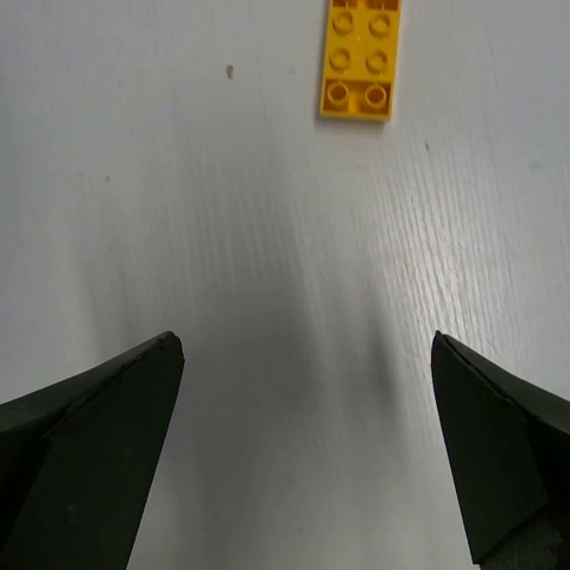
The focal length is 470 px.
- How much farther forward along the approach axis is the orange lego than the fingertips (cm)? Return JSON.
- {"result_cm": 13.5}
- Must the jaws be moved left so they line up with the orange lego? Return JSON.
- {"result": false}
